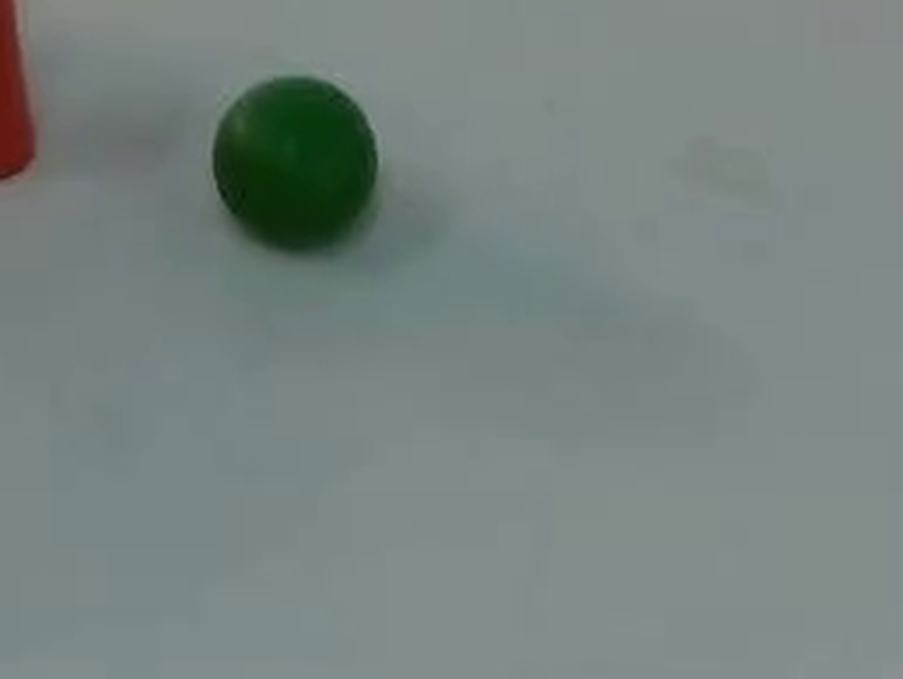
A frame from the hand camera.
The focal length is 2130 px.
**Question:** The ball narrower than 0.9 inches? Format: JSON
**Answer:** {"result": false}

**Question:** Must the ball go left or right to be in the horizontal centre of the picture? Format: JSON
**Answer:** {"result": "right"}

